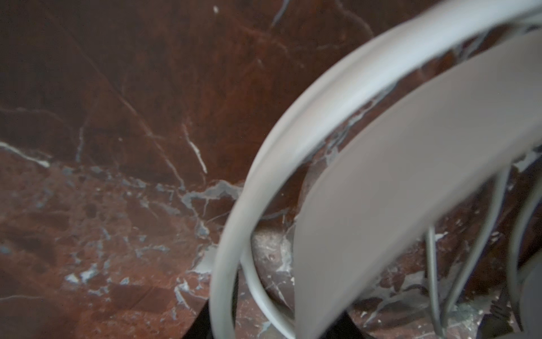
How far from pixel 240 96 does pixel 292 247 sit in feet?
0.236

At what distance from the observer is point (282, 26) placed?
6.5 centimetres

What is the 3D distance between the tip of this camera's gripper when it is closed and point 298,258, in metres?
0.020

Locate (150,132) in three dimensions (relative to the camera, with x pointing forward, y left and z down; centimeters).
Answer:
(7.5, 4.7, -1.3)

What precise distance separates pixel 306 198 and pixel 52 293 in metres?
0.141

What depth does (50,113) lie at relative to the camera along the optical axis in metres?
0.071

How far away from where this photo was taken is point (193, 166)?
80 millimetres

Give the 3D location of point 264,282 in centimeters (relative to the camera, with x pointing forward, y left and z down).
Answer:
(10.5, 0.3, 5.8)

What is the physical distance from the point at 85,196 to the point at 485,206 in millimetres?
189

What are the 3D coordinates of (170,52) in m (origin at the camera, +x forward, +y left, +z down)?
(0.066, 0.035, -0.038)

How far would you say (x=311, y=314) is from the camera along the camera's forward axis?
65mm

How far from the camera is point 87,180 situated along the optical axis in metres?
0.080

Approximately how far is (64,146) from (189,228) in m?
0.057

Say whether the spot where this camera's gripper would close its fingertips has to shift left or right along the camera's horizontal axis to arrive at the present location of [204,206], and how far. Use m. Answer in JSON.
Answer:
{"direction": "left", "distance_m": 0.029}

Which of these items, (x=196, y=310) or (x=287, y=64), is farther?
(x=196, y=310)

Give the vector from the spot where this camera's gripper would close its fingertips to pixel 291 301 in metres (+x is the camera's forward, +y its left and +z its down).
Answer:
(0.017, -0.013, 0.021)

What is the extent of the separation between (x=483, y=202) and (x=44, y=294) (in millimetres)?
230

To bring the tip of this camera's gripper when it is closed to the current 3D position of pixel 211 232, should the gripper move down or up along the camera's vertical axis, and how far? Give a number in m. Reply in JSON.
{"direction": "up", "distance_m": 0.022}

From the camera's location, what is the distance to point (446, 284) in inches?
4.43

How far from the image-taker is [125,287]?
101 mm

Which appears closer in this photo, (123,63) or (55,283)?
(123,63)

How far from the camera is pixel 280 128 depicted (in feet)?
0.250

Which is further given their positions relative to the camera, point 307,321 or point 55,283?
point 55,283

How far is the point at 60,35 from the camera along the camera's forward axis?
6.3cm

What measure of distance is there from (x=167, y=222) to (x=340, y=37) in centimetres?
10.1
